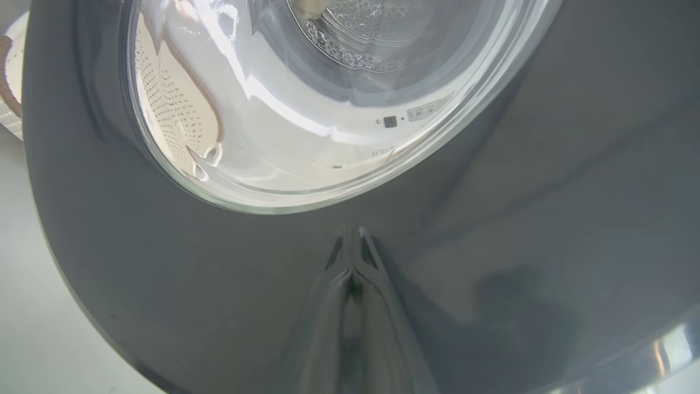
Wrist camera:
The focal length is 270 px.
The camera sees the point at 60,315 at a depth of 0.35m.
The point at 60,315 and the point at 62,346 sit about 0.04m from each other.
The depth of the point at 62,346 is 0.35m.
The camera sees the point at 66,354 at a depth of 0.35m.
